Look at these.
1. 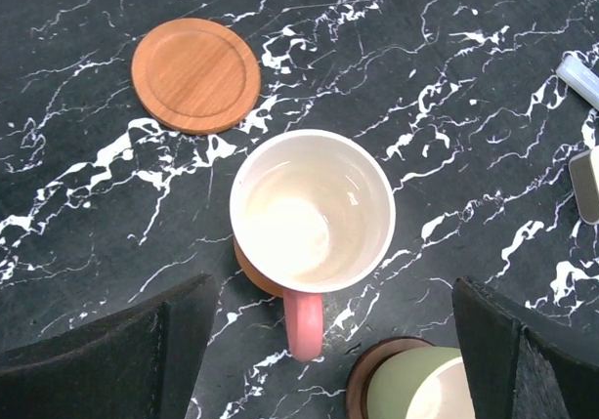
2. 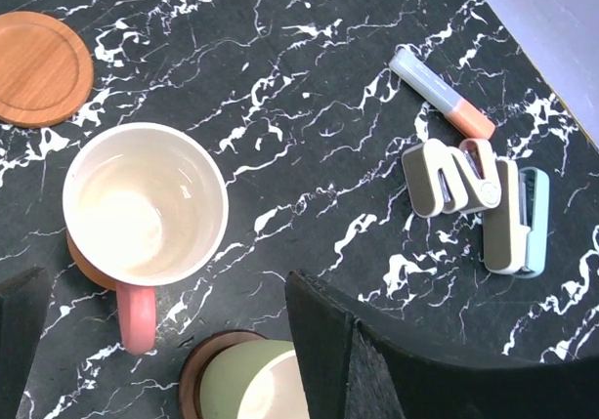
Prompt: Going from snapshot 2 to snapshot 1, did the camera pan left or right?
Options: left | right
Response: left

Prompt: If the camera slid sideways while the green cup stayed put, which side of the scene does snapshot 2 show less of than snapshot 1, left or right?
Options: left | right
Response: left

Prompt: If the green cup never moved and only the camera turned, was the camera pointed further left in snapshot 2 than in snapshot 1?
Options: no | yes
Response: no

